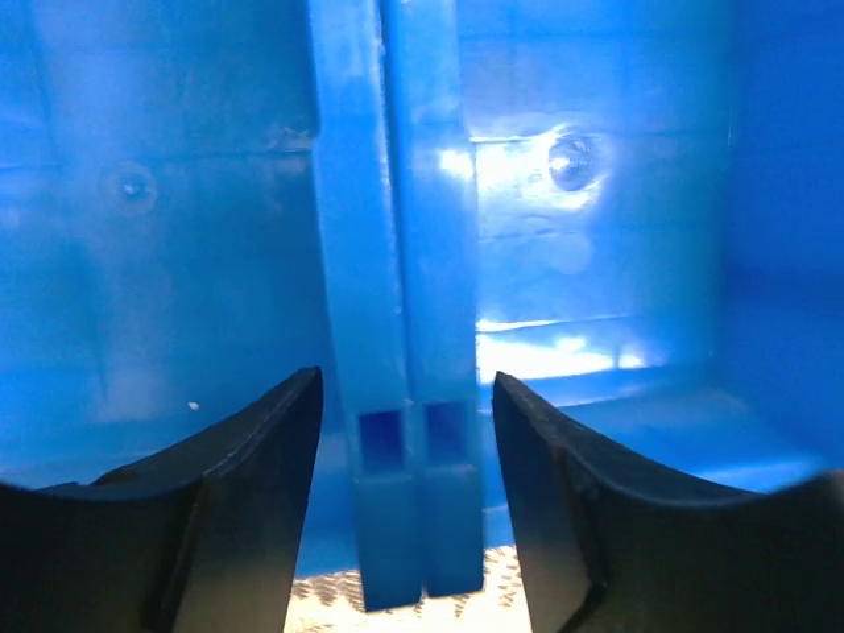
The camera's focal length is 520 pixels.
fingertip-to-blue bin at (x=417, y=198) distance (centimetres) ... 5.9
